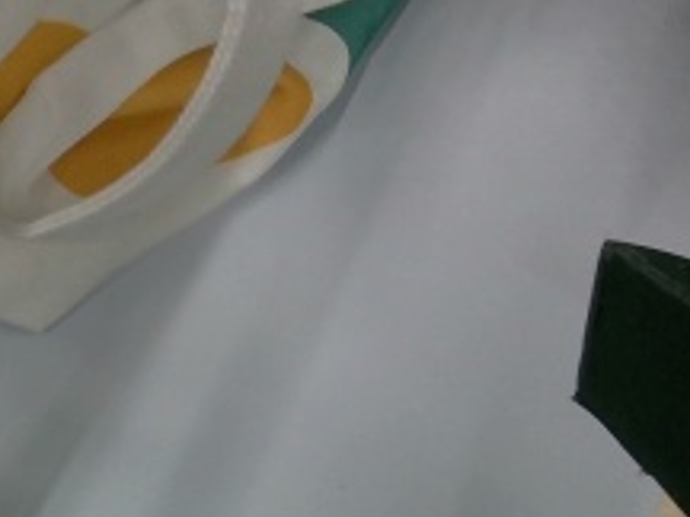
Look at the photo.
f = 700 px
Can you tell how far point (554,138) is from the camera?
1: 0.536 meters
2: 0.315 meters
2
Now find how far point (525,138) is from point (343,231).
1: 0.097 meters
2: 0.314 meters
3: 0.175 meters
1
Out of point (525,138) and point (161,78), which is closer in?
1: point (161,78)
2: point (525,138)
1
